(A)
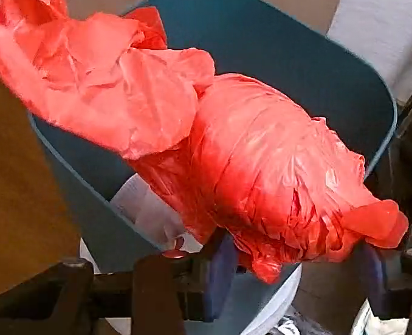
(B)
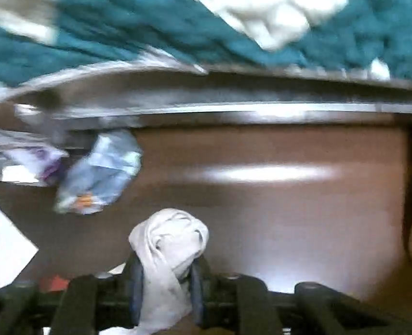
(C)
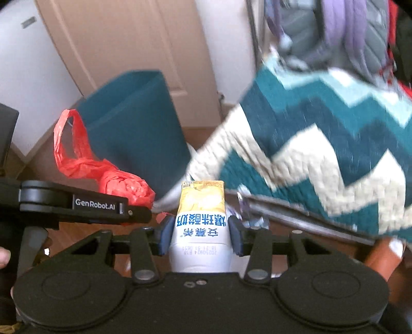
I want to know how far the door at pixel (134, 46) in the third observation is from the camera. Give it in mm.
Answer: About 633 mm
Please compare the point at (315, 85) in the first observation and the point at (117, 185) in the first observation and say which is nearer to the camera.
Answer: The point at (315, 85) in the first observation
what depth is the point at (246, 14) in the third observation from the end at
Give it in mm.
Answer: About 392 mm
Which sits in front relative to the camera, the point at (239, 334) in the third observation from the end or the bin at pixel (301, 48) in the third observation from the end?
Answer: The bin at pixel (301, 48) in the third observation from the end
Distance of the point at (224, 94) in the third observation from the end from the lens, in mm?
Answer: About 131 mm
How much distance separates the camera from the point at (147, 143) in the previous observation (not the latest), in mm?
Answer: About 431 mm
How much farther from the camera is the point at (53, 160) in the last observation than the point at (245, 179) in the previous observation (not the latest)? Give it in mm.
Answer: 834 mm
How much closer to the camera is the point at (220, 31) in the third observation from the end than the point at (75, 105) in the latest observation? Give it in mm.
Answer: 1368 mm
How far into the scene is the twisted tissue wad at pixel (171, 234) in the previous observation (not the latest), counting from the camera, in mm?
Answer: About 125 mm
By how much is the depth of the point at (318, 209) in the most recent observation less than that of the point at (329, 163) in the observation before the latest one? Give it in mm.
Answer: 74 mm
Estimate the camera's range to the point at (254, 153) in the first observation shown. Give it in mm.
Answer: About 124 mm
